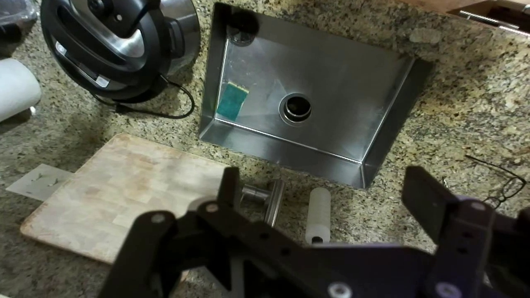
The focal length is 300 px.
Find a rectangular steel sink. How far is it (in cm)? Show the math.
Position in the image: (339, 78)
Endpoints: (205, 71), (401, 127)
Span in the image = √((401 - 205)² + (127 - 71)²) = 204 px
Physical span ≈ 53.2 cm
Distance from the camera = focal length × physical span / span in the image = 300 × 53.2 / 204 = 78.2 cm
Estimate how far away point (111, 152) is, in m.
0.866
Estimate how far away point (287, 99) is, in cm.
93.6
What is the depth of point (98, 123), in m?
0.940
